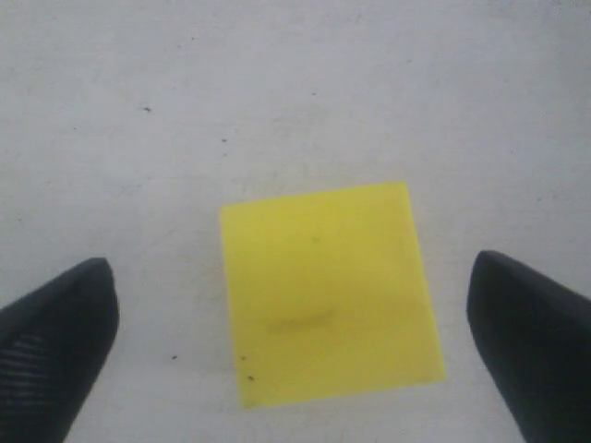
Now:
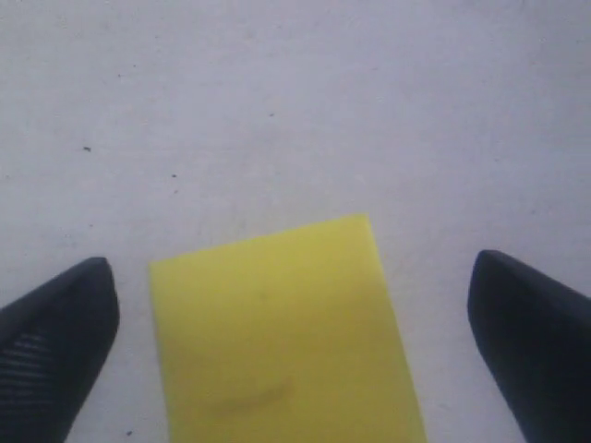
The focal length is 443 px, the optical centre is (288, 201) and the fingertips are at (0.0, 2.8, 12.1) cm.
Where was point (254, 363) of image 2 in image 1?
[305, 293]
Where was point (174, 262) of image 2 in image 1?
[239, 208]
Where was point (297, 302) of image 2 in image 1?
[343, 247]
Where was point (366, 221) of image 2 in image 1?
[404, 187]
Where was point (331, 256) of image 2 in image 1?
[373, 213]
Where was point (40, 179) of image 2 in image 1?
[103, 133]
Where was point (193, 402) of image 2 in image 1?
[254, 319]
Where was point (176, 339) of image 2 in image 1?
[241, 268]
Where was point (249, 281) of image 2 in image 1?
[303, 228]
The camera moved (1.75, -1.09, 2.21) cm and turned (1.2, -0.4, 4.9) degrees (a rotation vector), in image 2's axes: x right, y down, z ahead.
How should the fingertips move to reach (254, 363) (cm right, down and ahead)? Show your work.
Same point in image 1: (305, 293)
Lens distortion: small
Without the rotation = (305, 293) rotated by (-1.2, 0.4, -4.9) degrees = (316, 301)
Shift in x = 316 − 254 = 62 px
Pixels from centre = 316 − 288 = 28 px
Depth = (focal length × move right − pixels from centre × move ahead) / shift = (443 × 1.75 − 28 × 2.21) / 62 = (775.25 − 61.88) / 62 = 713.37 / 62 = 11.5 cm
Right of the camera = (x − centre x) × depth / focal length = (254 − 288) × 11.5 / 443 = -0.9 cm
Down from the camera = (y − centre y) × depth / focal length = (363 − 201) × 11.5 / 443 = 4.2 cm
Offset = (right, down, depth) − fingertips = (-0.9, 4.2, 11.5) − (0.0, 2.8, 12.1) = (-0.9, 1.4, -0.6) cm
Between the fingers? maybe
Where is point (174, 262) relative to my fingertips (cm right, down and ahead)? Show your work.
Same point in image 1: (239, 208)
Lens distortion: small
Without the rotation = (239, 208) rotated by (-1.2, 0.4, -4.9) degrees = (243, 221)
Shift in x = 243 − 174 = 69 px
Pixels from centre = 243 − 288 = -45 px
Depth = (focal length × move right − pixels from centre × move ahead) / shift = (443 × 1.75 − (-45) × 2.21) / 69 = (775.25 − (-99.45)) / 69 = 874.7 / 69 = 12.7 cm
Right of the camera = (x − centre x) × depth / focal length = (174 − 288) × 12.7 / 443 = -3.3 cm
Down from the camera = (y − centre y) × depth / focal length = (262 − 201) × 12.7 / 443 = 1.7 cm
Offset = (right, down, depth) − fingertips = (-3.3, 1.7, 12.7) − (0.0, 2.8, 12.1) = (-3.3, -1.1, 0.6) cm
Between the fingers? maybe
